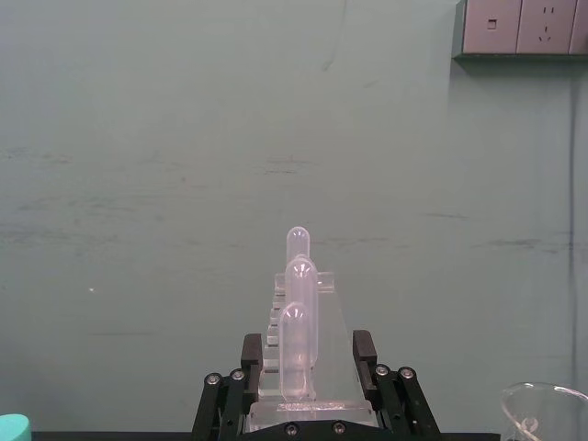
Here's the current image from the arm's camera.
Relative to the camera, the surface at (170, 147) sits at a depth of 59.7 centimeters.
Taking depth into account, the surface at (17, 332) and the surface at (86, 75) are 47.8 centimeters apart.
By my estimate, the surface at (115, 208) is 61.8 centimeters from the camera.
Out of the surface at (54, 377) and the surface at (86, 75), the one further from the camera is the surface at (54, 377).
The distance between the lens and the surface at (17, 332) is 65.9 centimeters.
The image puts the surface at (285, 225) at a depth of 62.1 centimeters.
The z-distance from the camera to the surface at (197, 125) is 59.3 centimeters.
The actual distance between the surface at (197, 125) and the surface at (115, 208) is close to 20.3 centimeters.
